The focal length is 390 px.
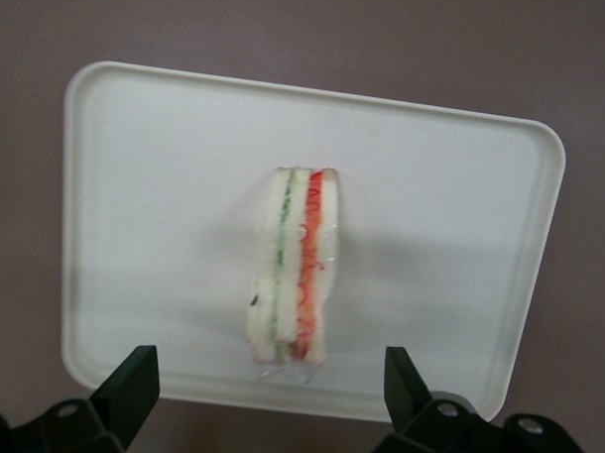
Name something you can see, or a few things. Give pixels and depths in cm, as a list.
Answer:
- tray (133,184): 30.5 cm

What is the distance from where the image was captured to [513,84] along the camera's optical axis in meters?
0.29

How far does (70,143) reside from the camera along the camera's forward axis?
29.8 centimetres

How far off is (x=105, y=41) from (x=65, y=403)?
272mm

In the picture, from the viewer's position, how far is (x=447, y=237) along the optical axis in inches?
12.36

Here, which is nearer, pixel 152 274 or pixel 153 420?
pixel 152 274

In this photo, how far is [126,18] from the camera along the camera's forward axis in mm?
283

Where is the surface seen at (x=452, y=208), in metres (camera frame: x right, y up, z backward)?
(0.121, 0.014, -0.310)

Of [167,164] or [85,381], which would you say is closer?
[167,164]

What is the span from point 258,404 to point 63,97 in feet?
0.98

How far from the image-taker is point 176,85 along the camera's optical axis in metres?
0.29

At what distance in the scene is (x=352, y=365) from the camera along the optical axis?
0.33 meters

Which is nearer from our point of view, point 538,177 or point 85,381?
point 538,177

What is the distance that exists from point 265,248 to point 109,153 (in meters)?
0.15

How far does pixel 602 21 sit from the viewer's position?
28.5cm

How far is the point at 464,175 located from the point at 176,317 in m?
0.27

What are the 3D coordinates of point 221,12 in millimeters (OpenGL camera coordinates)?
(-59, 158, -283)

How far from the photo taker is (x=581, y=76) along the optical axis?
0.29m
